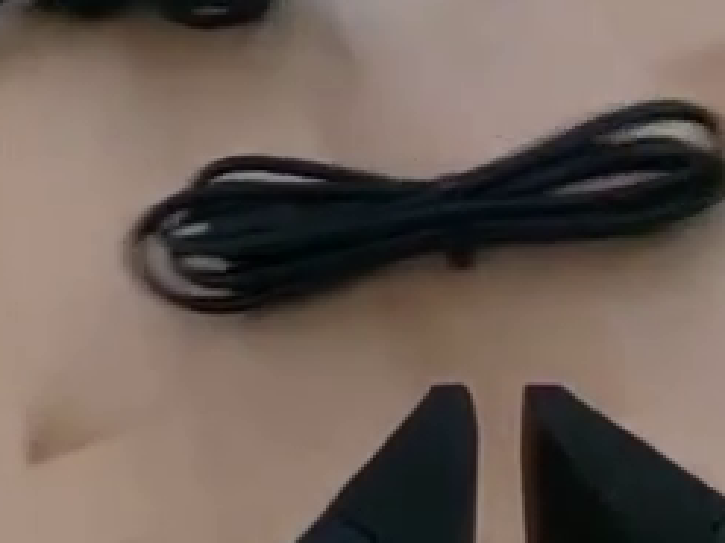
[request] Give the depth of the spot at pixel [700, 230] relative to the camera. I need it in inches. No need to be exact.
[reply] around 10 in
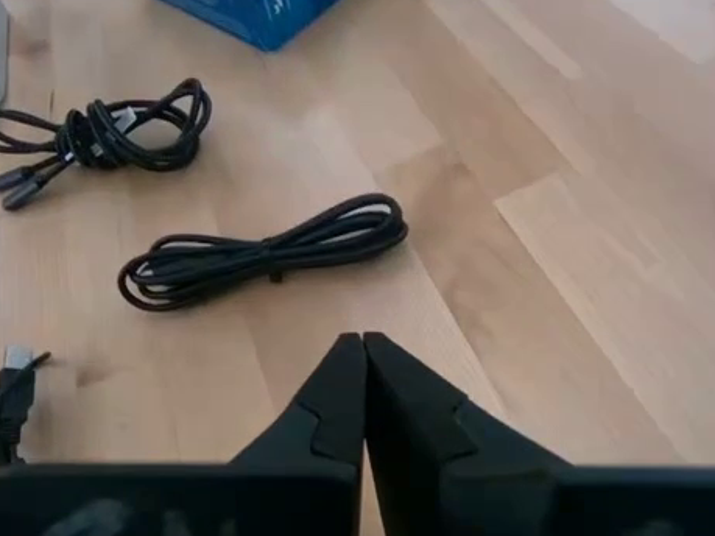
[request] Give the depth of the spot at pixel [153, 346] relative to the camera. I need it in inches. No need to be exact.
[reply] around 10 in
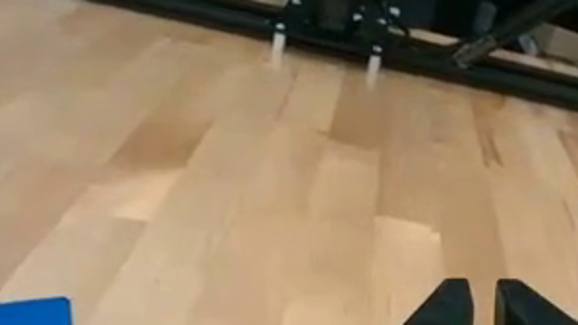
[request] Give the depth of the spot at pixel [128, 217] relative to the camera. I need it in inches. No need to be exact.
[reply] around 16 in
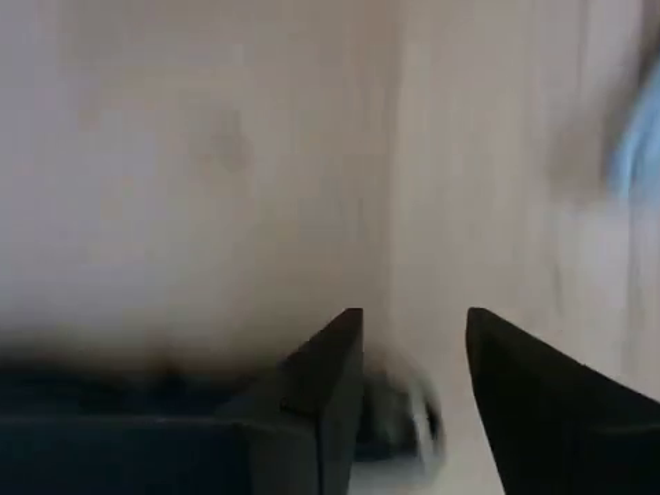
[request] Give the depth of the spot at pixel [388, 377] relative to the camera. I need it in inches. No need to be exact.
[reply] around 6 in
